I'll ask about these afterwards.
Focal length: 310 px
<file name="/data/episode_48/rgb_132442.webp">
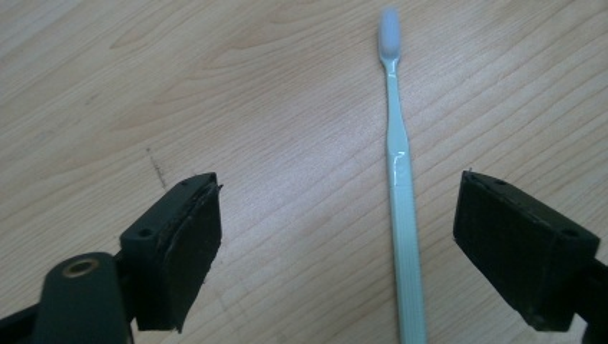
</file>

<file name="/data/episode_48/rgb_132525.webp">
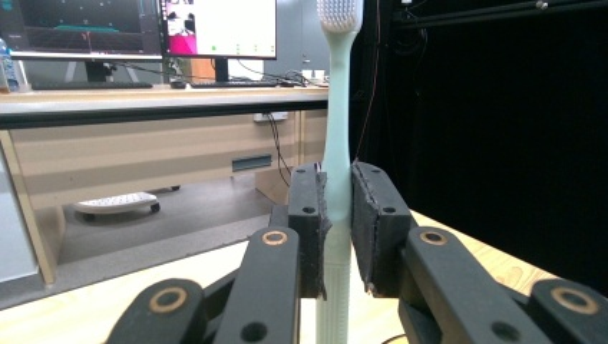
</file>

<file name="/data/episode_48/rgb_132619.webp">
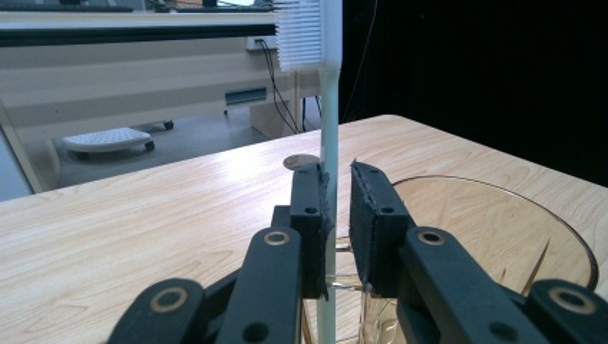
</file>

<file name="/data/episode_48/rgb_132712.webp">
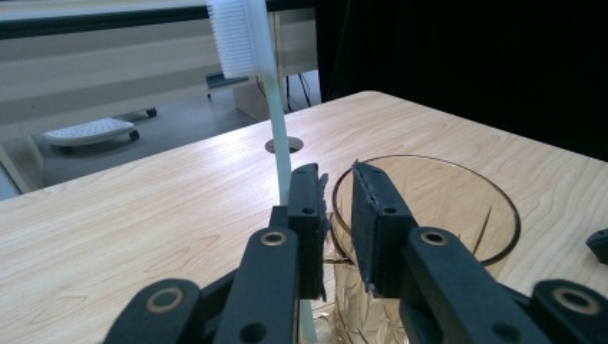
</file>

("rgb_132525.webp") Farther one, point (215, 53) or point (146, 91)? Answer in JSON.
{"result": "point (215, 53)"}
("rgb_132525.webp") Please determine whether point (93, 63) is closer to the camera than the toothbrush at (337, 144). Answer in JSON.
{"result": false}
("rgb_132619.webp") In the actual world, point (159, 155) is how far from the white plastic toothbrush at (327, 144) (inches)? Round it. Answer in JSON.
{"result_in": 71}
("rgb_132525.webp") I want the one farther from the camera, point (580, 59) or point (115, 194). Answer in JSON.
{"result": "point (115, 194)"}
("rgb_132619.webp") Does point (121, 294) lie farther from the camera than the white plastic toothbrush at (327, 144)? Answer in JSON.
{"result": true}
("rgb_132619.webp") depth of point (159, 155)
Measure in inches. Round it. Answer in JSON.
{"result_in": 68}
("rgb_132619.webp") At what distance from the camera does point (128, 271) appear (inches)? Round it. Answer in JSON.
{"result_in": 9}
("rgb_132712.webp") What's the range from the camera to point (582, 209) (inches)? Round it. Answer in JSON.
{"result_in": 11}
